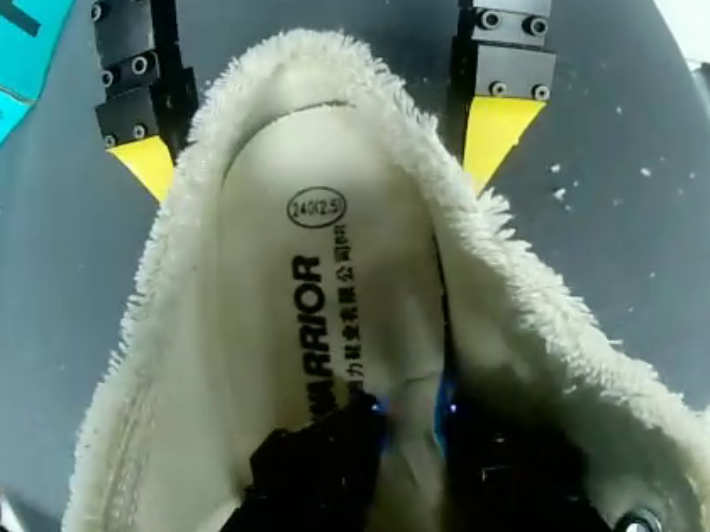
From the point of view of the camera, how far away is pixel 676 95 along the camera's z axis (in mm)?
105

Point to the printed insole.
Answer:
[305,309]

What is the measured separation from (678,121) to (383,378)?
0.174m

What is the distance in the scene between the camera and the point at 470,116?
0.249 ft

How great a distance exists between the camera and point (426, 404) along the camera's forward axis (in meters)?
0.100

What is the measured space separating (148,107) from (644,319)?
0.589 feet

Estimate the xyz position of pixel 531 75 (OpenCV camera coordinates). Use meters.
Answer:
(0.039, -0.045, 0.068)

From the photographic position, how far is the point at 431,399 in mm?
100

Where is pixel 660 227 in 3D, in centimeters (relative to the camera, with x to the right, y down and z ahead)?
(12.3, -1.7, 10.7)

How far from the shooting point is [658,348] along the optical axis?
0.106 metres

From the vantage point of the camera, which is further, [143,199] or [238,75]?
[143,199]

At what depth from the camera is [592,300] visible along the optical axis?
110mm

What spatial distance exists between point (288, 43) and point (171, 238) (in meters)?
0.056

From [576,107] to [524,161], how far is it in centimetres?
3.7

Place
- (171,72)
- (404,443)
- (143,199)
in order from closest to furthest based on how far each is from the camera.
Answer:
(171,72) < (404,443) < (143,199)

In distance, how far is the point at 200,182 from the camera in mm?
82

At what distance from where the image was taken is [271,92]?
0.089 metres

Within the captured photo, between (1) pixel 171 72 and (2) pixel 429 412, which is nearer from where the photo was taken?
(1) pixel 171 72
